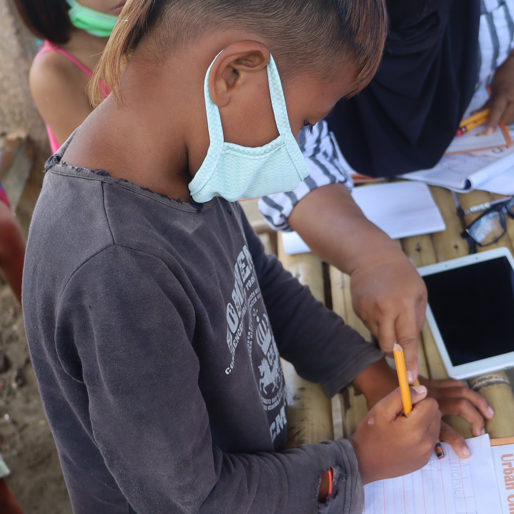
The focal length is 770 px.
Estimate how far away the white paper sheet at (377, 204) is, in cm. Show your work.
Edge pixels: (279, 232), (437, 207)
True span ≈ 31.9 cm
Apparent span = √((437 − 279)² + (232 − 207)²) = 160 px
Depth = focal length × true span ÷ apparent span = 770 × 31.9 ÷ 160 = 153.5 cm
